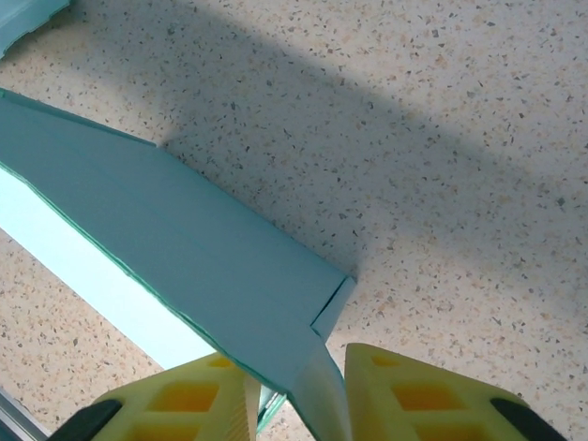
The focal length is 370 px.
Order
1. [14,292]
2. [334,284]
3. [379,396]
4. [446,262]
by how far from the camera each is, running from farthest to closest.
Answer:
[14,292]
[446,262]
[334,284]
[379,396]

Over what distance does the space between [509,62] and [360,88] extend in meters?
0.079

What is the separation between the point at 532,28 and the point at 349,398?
0.209m

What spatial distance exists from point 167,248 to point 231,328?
0.109ft

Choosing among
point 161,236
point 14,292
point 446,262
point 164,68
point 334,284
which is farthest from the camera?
point 14,292

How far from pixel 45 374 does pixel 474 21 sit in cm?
35.2

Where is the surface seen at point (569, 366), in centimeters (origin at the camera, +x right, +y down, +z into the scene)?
(13.6, 7.2, 17.8)

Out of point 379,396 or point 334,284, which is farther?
point 334,284

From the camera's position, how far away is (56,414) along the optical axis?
0.819 feet

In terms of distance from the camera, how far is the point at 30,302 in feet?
0.855

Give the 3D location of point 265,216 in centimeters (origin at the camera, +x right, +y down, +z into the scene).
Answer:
(-1.7, -0.2, 22.1)

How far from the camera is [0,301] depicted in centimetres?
26.7

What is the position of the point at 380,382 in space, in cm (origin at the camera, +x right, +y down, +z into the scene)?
(1.6, 3.1, 6.8)

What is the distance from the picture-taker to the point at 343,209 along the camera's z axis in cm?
21.0

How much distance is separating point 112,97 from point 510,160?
0.253m

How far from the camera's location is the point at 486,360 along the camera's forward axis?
18.7 cm

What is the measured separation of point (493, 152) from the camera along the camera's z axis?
192 millimetres

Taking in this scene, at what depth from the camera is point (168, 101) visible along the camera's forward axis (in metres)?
0.242

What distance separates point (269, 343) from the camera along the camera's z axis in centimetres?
8.6

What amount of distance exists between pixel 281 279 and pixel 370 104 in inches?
4.93

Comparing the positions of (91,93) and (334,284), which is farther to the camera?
(91,93)

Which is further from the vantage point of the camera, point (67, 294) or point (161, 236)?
point (67, 294)

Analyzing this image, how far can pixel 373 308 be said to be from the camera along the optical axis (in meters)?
0.202
